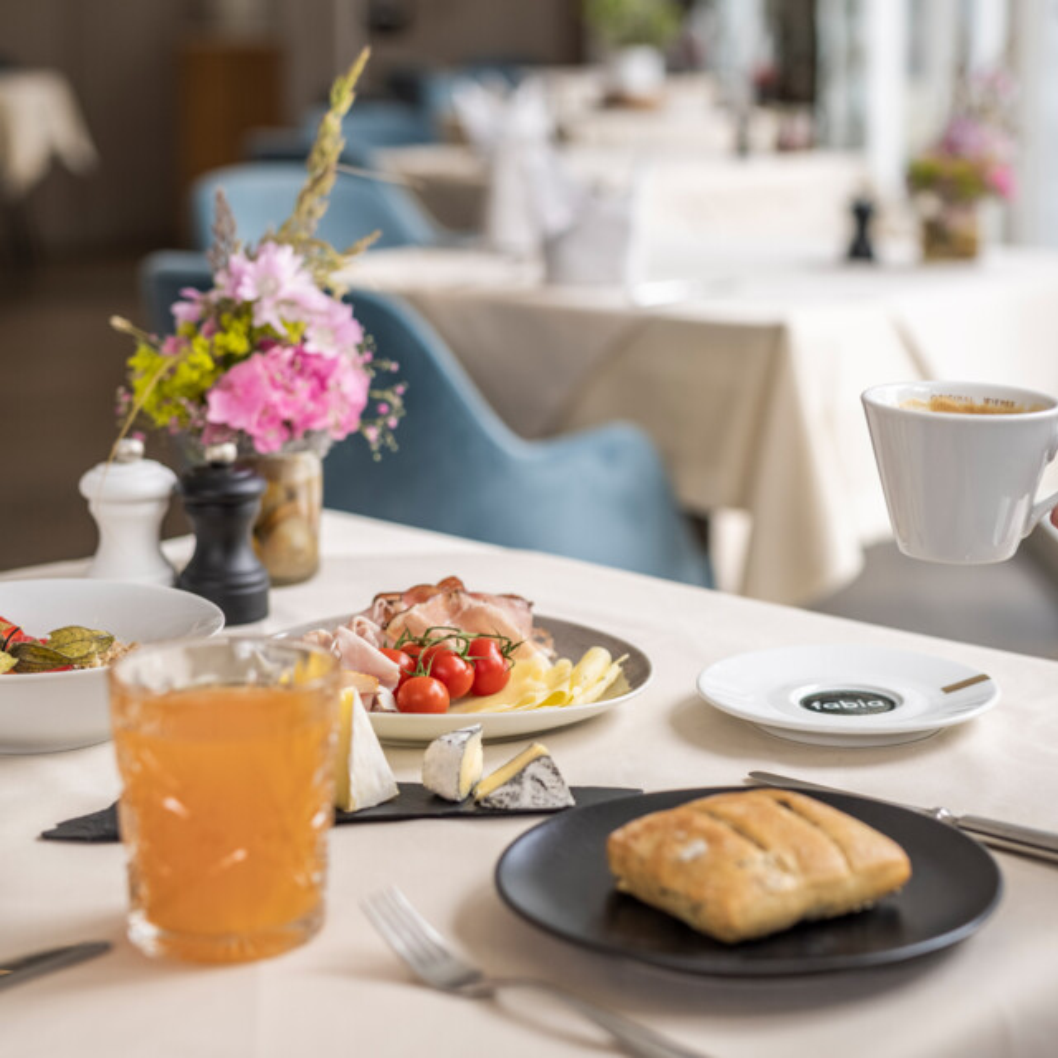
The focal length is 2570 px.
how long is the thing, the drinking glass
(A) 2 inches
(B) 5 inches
B
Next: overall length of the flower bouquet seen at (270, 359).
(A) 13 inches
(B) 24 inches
A
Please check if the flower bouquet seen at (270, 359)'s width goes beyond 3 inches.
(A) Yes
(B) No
A
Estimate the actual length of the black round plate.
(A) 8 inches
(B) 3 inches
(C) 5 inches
A
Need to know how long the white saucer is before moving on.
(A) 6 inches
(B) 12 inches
A
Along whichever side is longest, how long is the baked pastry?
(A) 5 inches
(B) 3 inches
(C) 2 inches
A
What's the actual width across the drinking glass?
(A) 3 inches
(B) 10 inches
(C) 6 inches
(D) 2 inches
A
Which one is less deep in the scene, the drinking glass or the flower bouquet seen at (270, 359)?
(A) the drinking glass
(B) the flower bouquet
A
